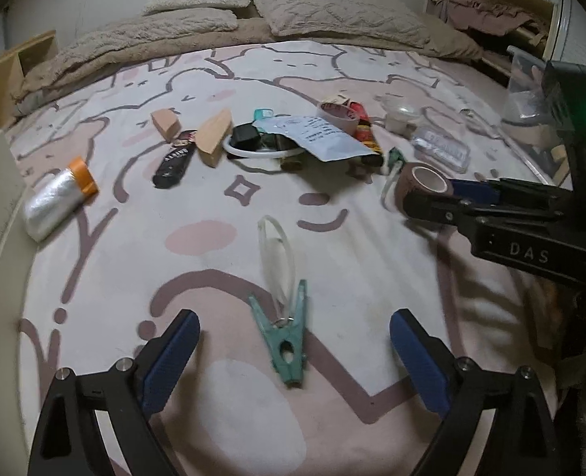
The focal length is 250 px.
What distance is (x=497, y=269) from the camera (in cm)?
14.5

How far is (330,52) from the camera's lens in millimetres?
504

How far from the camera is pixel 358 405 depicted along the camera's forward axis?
0.317 ft

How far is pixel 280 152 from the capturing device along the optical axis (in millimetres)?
190

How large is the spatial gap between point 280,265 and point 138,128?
28.3 centimetres

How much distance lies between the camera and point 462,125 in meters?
0.309

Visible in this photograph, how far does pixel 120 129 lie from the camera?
26.8 cm

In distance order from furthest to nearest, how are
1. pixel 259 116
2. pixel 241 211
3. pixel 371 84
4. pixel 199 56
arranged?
pixel 199 56
pixel 371 84
pixel 259 116
pixel 241 211

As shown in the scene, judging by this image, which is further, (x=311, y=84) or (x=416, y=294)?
(x=311, y=84)

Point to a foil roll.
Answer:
(54, 201)

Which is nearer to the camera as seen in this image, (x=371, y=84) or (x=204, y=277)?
(x=204, y=277)

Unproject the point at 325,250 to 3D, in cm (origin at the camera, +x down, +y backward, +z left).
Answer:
(0.8, -15.3, -2.0)

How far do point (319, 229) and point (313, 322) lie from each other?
6.3 cm

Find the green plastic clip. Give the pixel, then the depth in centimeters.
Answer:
(285, 342), 11.5 centimeters

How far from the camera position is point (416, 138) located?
24.8cm

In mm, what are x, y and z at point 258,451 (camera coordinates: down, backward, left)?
(97, -82, 16)

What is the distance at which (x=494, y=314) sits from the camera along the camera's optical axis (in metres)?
0.123

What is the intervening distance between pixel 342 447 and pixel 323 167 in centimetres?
19.8

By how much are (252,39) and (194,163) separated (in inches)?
25.42
